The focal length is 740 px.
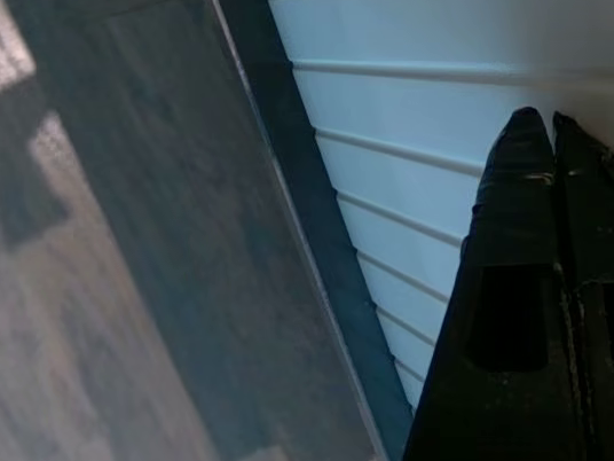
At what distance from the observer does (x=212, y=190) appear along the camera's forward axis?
500 mm

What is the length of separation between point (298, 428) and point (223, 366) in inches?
3.04

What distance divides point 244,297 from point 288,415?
0.10 meters

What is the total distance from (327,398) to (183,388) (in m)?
0.10

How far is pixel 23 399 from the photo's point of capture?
488 millimetres

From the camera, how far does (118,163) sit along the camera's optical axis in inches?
18.79

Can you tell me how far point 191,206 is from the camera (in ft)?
1.63

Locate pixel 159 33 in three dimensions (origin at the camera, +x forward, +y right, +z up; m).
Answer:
(0.470, -0.086, 0.119)

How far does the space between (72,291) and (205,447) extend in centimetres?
14.0

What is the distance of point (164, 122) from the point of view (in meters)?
0.48

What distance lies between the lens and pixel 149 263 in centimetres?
49.6

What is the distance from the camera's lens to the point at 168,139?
0.48 meters

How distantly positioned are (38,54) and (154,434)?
0.24 metres

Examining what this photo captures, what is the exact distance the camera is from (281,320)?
0.54 meters

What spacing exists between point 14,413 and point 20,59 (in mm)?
205

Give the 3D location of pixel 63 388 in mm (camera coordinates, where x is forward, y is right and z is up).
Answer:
(495, -141, -93)

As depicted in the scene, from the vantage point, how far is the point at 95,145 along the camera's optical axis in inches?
18.56

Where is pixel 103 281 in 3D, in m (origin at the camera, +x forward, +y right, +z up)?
(0.489, -0.118, -0.030)
